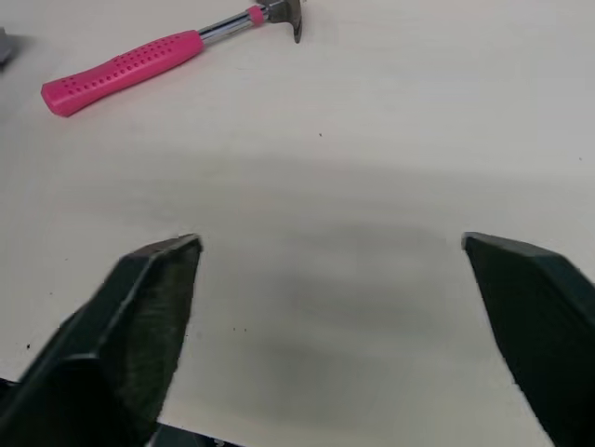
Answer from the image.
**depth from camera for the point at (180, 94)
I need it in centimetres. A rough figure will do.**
21

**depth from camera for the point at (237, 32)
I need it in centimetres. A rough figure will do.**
24

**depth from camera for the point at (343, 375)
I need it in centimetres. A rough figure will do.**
11

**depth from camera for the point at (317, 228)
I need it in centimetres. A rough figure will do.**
15

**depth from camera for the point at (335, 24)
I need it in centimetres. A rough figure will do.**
24

